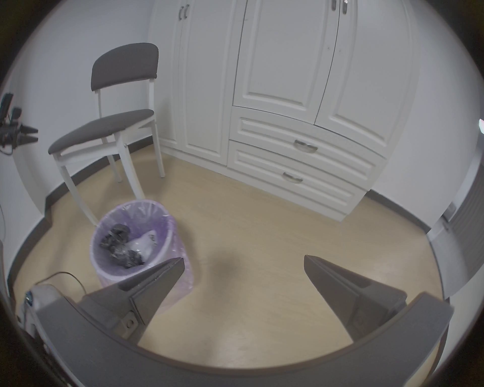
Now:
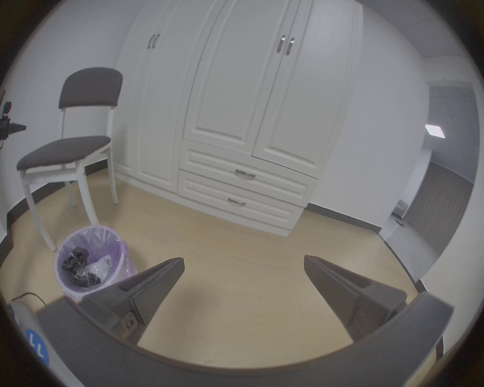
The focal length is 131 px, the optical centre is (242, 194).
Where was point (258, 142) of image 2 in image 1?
[322, 109]
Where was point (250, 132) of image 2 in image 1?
[313, 96]
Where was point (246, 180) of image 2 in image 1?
[306, 153]
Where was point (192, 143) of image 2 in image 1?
[244, 110]
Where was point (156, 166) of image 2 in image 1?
[204, 138]
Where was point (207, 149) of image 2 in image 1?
[261, 117]
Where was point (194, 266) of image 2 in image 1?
[244, 244]
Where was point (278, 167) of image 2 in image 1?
[345, 140]
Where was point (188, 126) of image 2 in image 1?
[238, 92]
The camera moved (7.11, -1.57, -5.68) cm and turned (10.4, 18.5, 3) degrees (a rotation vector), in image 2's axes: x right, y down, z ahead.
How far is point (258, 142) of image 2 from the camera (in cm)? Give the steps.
In image 1: (322, 109)
Lens distortion: too large to triangulate
Depth ≈ 62.8 cm
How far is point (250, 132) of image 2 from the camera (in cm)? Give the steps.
In image 1: (313, 96)
Lens distortion: too large to triangulate
Depth ≈ 61.1 cm
